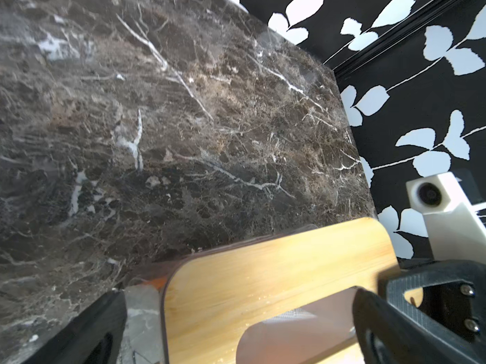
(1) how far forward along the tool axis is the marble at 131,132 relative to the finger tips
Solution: 18.7 centimeters.
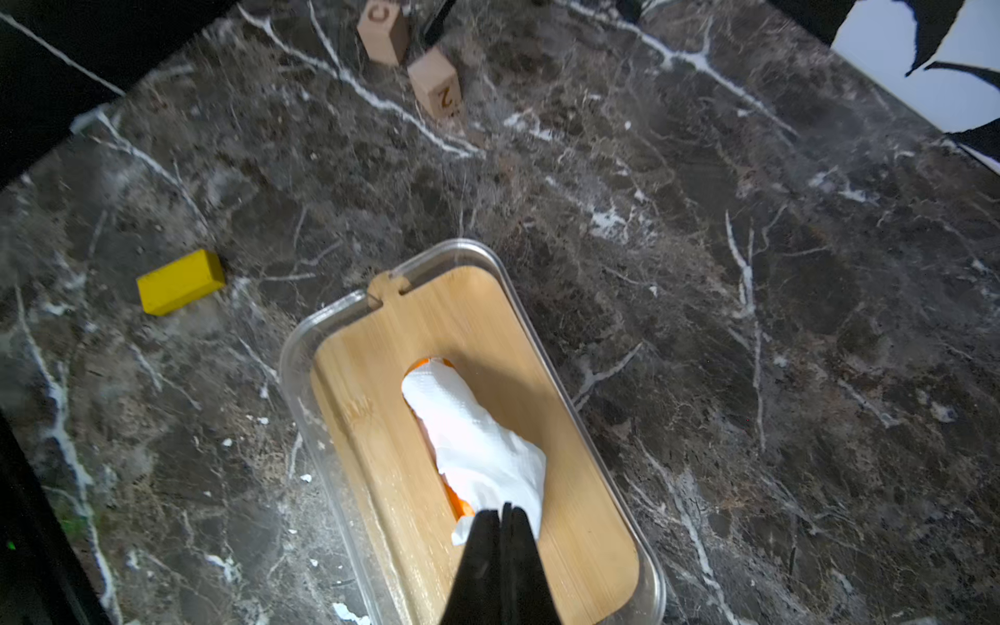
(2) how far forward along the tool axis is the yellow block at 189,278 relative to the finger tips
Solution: 19.9 centimeters.
